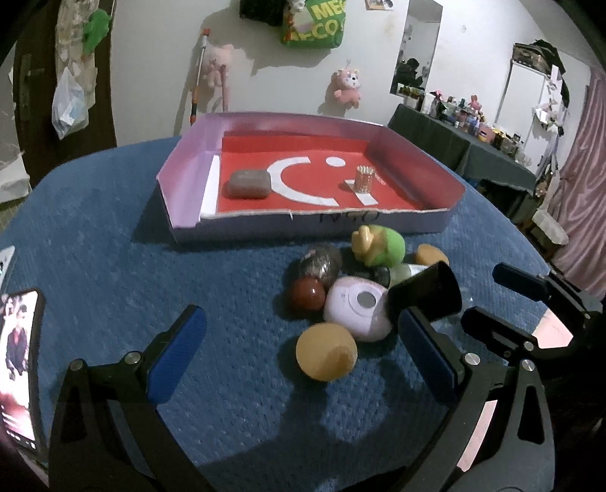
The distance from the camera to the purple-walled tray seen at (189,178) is 10.1 inches.
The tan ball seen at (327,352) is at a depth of 5.0 inches.
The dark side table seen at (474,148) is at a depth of 33.8 inches.
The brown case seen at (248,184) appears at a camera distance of 9.9 inches.
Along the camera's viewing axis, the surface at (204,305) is 6.2 inches out.
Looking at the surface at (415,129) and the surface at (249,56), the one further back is the surface at (415,129).
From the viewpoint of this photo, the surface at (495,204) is 60.4 inches away.
